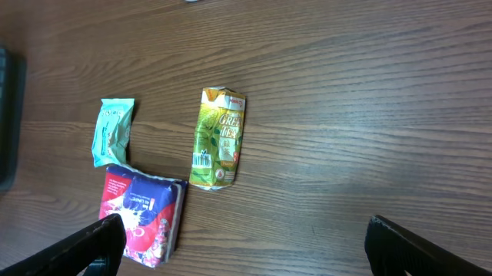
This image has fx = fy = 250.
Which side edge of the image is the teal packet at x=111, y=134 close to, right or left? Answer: left
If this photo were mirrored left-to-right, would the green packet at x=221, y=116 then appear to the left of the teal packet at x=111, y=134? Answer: yes
